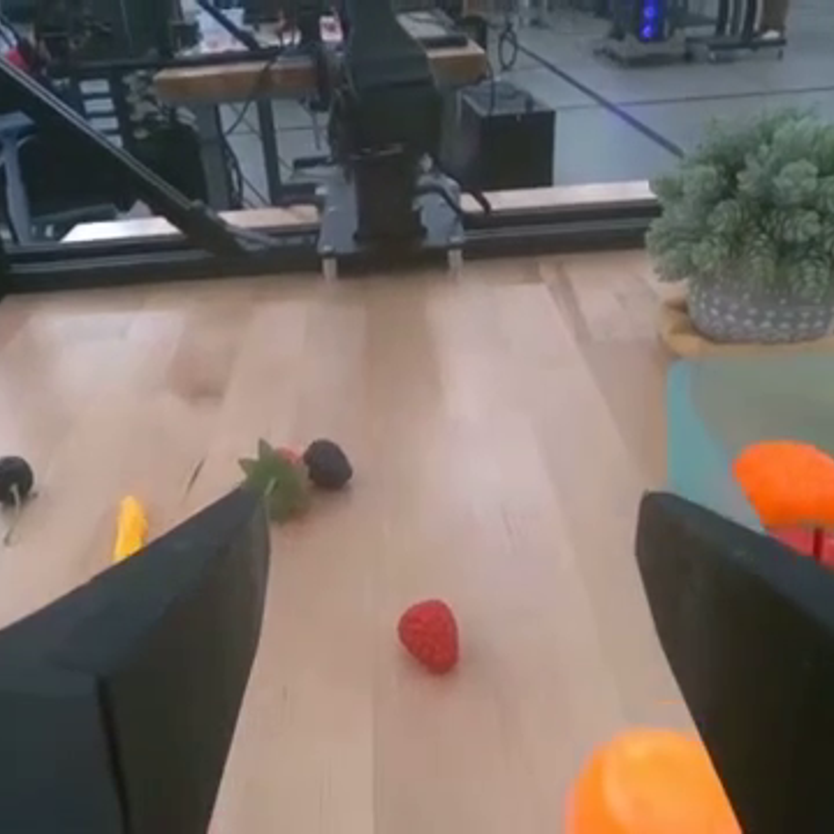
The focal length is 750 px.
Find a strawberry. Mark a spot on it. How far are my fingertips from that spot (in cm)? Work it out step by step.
Where the fingertips would meet: pixel (460, 537), depth: about 10.9 cm
Strawberry: pixel (427, 622), depth: about 29.8 cm
Ahead = object depth - fingertip depth = 29.8 - 10.9 = 18.9 cm
Right of the fingertips: about 0.5 cm
Down from the fingertips: about 6.6 cm
Straight-line distance = sqrt(ahead^2 + right^2 + down^2) = sqrt(18.9^2 + 0.5^2 + 6.6^2) = 20.0 cm
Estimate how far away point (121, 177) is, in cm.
61.7
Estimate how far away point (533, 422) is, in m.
0.444
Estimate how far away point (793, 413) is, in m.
0.367
